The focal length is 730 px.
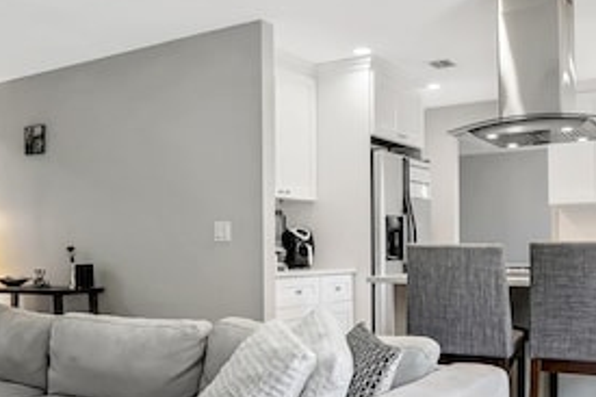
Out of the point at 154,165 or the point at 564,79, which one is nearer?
the point at 564,79

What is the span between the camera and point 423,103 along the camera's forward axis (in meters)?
6.91

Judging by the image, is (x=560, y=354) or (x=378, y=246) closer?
(x=560, y=354)

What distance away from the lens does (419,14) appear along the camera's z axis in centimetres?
449

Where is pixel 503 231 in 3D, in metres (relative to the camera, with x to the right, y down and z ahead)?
(2.14, 0.36, 7.76)

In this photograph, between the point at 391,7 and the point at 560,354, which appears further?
the point at 391,7

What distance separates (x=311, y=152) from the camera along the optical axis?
18.2 feet

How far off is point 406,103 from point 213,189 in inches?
81.3

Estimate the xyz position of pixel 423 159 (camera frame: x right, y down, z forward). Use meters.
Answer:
(1.08, -0.32, 6.48)

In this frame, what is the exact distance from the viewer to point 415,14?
449 centimetres

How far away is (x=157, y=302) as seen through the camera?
4958mm

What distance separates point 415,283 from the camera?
3257mm

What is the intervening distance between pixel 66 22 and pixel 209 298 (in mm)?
1930

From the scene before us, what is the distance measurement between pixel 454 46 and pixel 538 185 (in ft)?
9.69

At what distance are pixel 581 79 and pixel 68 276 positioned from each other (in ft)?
14.6

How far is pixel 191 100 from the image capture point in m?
4.85

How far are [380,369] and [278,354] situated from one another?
32cm

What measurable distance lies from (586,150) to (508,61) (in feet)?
8.66

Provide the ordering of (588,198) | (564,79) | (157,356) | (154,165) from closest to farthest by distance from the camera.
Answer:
1. (157,356)
2. (564,79)
3. (154,165)
4. (588,198)

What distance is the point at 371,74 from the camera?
540cm

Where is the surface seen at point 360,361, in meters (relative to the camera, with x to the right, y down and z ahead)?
(0.18, 0.48, 2.12)

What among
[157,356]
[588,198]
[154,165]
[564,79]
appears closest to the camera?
[157,356]

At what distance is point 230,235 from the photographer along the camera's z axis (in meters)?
4.62
